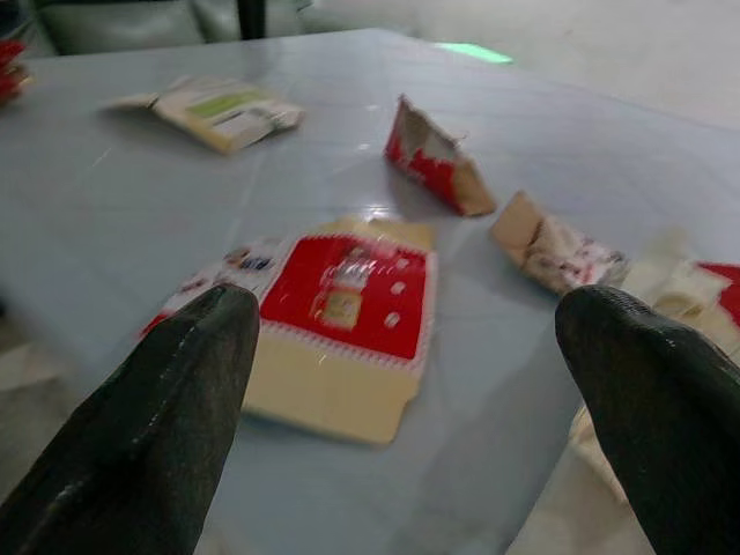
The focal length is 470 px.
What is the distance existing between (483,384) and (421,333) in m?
0.036

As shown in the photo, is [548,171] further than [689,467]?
Yes

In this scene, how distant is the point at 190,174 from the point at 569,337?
0.320 m

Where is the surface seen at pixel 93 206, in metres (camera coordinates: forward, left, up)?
(0.300, 0.178, 0.043)

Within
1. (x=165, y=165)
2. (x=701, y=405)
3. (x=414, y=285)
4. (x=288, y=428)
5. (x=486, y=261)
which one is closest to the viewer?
(x=701, y=405)

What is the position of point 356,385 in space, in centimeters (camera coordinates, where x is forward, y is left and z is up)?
(19.5, 0.5, -4.7)

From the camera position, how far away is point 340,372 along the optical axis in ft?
0.648

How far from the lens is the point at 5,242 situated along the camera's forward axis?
25.9 cm

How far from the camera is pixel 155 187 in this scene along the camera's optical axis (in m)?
0.328

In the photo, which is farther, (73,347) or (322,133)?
(322,133)

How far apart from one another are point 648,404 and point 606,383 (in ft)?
0.040

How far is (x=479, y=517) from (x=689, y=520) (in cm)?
11.2

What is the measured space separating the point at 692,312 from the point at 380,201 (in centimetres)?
21.8

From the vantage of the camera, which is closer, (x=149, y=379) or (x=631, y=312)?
(x=149, y=379)

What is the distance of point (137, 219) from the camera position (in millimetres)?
292

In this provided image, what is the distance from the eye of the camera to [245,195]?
33.1 cm

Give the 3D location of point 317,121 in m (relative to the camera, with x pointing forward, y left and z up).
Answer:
(0.474, 0.053, 0.154)

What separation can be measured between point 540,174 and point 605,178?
6.7 cm

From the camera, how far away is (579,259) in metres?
0.285

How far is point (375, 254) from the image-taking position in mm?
255

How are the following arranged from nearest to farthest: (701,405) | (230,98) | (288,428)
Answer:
(701,405) → (288,428) → (230,98)

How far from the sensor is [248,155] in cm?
38.9

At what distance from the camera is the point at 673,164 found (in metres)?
0.498
